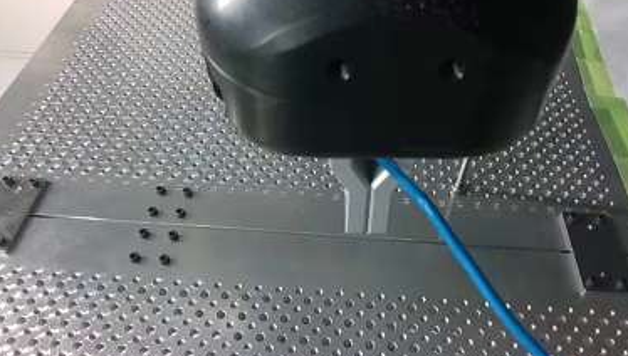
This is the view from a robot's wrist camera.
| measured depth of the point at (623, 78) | 73 cm |
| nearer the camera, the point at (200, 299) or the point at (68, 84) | the point at (200, 299) |
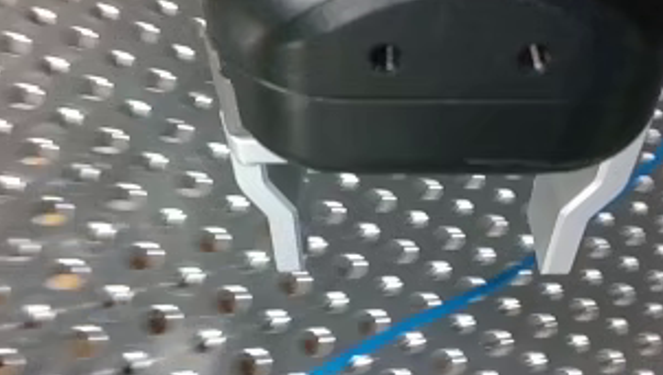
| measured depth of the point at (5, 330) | 18 cm |
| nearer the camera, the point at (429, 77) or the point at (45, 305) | the point at (429, 77) |
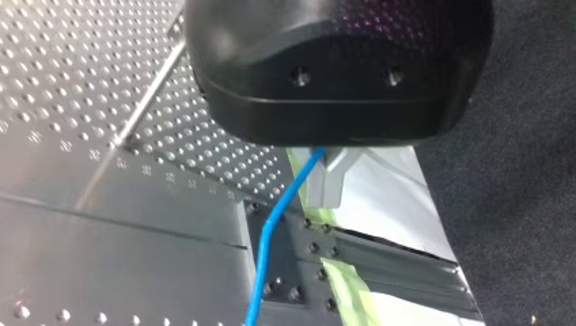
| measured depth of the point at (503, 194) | 66 cm |
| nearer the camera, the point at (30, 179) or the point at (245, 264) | the point at (30, 179) |
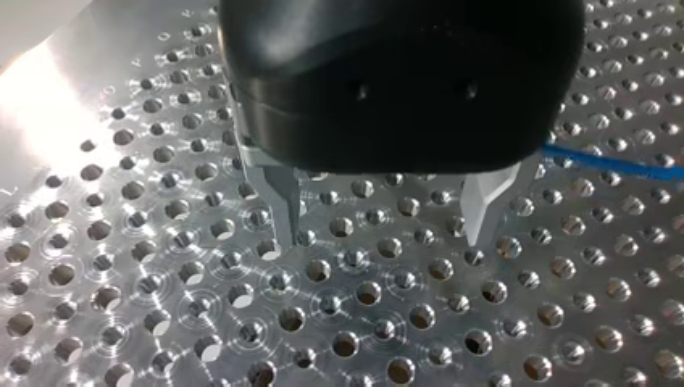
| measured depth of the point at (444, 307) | 17 cm |
